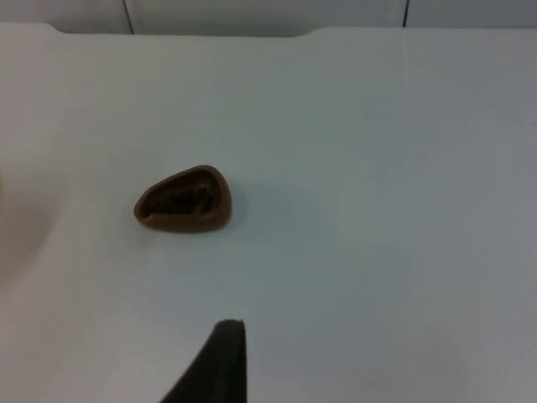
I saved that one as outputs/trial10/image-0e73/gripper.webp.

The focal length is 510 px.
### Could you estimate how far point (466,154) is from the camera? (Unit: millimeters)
roughly 550 mm

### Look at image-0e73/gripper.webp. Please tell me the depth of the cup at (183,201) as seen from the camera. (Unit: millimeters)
roughly 516 mm

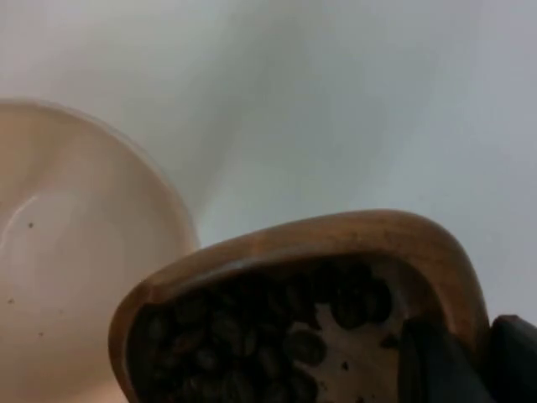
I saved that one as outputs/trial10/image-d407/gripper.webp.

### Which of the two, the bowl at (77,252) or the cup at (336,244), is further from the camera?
the bowl

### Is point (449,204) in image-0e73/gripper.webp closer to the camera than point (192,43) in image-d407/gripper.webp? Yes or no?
no

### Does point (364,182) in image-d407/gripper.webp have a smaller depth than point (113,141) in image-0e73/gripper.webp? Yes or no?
yes

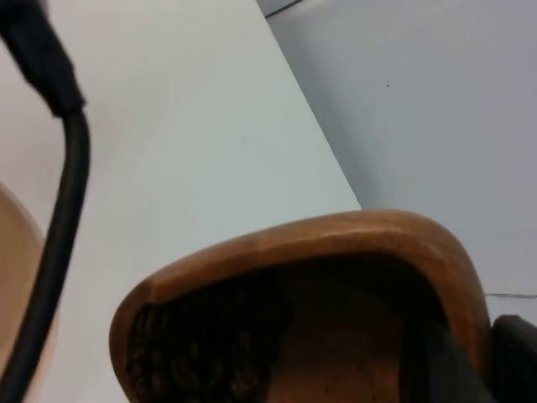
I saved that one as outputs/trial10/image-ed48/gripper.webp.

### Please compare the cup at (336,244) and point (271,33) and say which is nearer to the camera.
the cup at (336,244)

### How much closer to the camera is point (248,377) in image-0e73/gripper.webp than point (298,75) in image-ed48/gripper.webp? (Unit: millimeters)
169 mm

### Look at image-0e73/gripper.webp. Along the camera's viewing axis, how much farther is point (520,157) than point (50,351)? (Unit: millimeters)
roughly 117 mm

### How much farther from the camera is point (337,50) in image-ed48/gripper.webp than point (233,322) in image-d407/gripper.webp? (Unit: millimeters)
389 mm

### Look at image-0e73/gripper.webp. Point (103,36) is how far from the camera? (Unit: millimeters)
roughly 748 mm

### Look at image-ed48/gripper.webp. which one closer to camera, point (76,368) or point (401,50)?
point (76,368)

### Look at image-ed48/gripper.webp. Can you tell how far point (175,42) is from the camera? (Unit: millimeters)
roughly 437 mm

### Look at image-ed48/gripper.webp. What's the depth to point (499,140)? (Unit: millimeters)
roughly 485 mm

